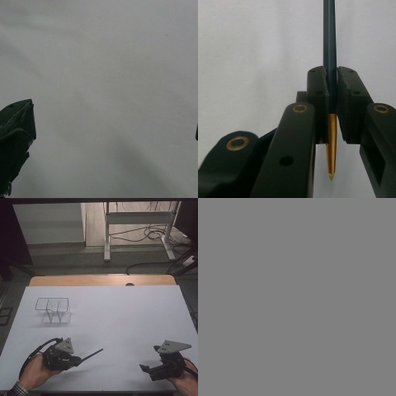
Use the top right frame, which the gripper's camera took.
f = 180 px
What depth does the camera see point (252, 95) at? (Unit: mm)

about 166 mm

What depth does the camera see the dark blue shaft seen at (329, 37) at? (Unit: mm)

about 119 mm

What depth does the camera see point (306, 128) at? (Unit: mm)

about 69 mm

